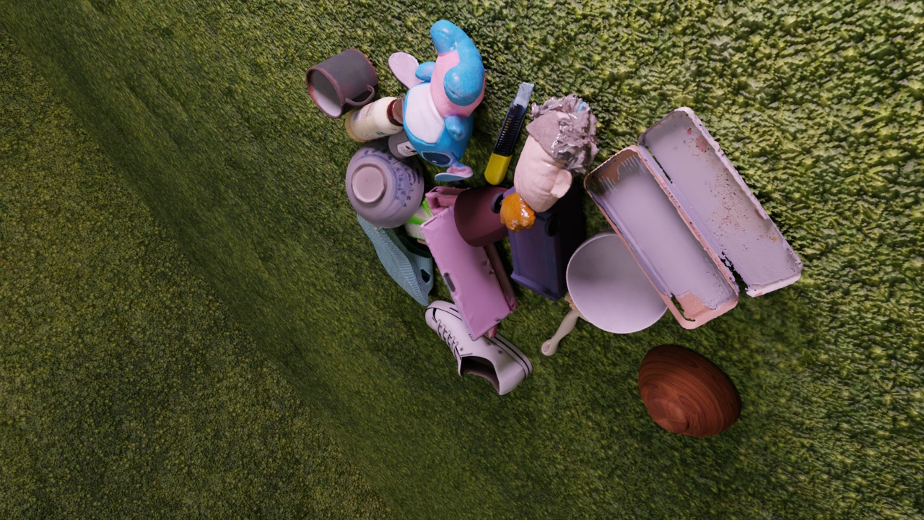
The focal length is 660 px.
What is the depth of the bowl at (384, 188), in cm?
108.8
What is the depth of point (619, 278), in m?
0.805
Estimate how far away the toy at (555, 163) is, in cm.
78.1
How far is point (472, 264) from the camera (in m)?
1.003
